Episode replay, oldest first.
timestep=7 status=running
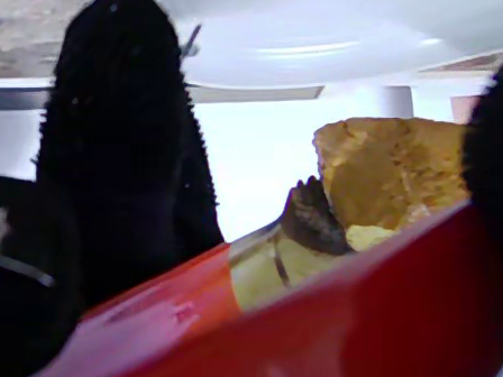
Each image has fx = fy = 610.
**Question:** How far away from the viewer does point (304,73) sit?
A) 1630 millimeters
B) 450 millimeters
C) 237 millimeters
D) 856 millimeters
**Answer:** B

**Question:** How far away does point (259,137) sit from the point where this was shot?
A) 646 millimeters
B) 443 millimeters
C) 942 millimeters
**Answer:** A

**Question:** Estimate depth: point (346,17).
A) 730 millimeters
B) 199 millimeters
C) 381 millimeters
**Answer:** C

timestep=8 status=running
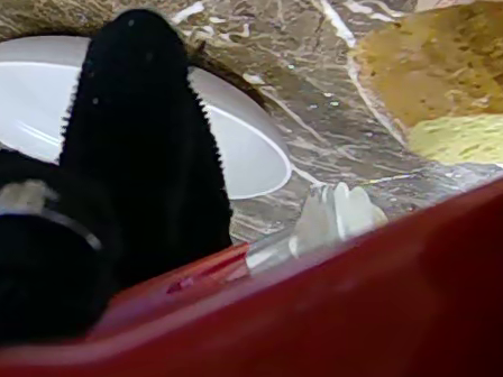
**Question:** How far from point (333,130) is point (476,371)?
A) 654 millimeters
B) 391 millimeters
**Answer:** B

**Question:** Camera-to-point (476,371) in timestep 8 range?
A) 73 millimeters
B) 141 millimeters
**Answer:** A

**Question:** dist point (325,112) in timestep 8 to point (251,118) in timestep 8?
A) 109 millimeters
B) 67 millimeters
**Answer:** B

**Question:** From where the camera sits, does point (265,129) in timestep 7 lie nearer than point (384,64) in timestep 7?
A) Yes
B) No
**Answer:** B

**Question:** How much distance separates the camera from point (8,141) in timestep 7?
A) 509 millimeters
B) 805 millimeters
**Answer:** A

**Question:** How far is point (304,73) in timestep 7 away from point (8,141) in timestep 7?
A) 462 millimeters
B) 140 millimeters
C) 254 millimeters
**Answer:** C

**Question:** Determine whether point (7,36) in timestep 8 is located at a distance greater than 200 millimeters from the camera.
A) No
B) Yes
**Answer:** B

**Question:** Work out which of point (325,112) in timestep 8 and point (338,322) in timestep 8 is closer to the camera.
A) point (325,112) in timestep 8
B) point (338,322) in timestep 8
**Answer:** B

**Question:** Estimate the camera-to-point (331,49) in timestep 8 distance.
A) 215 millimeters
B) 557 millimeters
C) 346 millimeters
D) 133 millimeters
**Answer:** C

